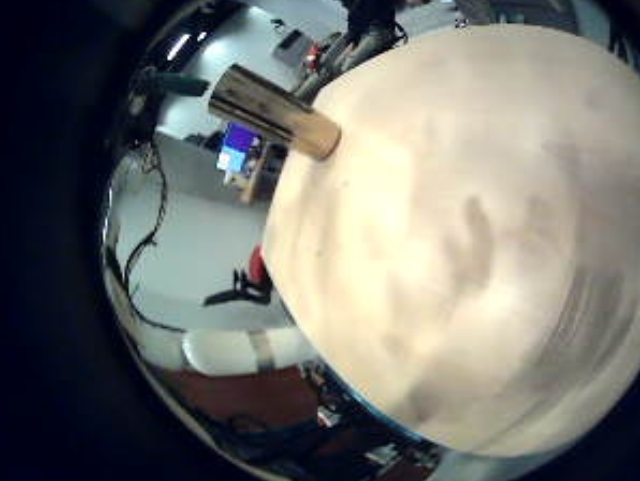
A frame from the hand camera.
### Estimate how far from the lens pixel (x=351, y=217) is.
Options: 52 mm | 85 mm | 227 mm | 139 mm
227 mm

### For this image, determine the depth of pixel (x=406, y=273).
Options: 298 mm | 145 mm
145 mm

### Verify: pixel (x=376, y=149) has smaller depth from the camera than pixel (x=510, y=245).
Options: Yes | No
No

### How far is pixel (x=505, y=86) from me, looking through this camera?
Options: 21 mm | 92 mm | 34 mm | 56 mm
34 mm

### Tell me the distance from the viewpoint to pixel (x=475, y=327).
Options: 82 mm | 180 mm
82 mm

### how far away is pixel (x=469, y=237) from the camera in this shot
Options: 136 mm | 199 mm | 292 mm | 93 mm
93 mm

